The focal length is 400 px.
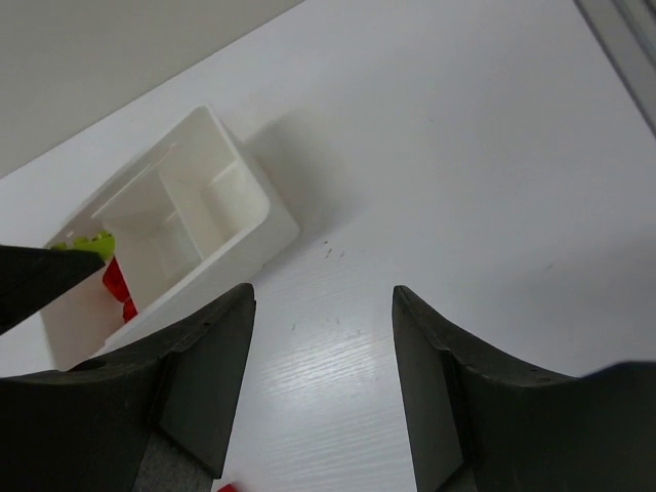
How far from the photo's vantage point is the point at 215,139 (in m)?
0.413

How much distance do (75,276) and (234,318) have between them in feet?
0.831

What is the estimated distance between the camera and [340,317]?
15.11 inches

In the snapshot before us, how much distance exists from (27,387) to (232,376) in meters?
0.082

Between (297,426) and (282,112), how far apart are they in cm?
32.8

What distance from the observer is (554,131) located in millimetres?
349

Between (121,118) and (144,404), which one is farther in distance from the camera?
(121,118)

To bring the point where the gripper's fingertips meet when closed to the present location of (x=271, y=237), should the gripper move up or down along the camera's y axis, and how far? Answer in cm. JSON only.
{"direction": "up", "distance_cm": 2.4}

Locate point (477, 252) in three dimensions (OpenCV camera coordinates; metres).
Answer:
(0.123, 0.008, 0.353)

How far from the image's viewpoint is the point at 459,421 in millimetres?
67

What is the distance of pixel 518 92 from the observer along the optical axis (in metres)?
0.365

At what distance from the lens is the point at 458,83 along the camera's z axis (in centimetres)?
38.5

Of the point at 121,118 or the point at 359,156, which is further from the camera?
the point at 121,118

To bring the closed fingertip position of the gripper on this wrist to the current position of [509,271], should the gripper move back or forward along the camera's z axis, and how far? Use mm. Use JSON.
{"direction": "forward", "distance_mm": 192}

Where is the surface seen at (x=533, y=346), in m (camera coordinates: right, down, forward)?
(0.160, 0.084, 0.325)

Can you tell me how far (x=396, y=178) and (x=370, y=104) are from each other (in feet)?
0.286

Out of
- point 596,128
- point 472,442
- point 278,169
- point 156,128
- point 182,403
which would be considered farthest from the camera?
point 156,128

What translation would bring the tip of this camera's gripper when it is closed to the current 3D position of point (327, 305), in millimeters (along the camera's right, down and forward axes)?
(-3, 42, 241)

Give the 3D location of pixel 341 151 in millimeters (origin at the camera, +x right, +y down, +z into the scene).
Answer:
(5, -95, 414)

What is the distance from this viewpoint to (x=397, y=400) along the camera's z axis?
0.353 m

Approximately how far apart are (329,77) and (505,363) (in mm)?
413

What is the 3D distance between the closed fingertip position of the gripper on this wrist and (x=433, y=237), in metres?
0.239

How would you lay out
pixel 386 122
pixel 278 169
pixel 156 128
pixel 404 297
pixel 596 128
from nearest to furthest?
pixel 404 297 → pixel 596 128 → pixel 386 122 → pixel 278 169 → pixel 156 128

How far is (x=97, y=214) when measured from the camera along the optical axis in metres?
0.410

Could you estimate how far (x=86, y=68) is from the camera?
1.512ft

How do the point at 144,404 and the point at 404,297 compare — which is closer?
the point at 144,404

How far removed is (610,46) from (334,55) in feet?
0.856
